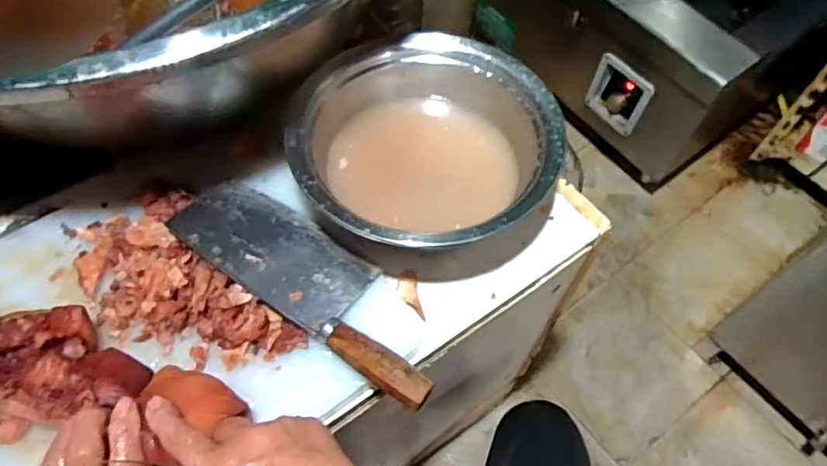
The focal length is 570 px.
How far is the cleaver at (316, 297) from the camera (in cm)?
49.7
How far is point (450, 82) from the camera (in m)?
0.504
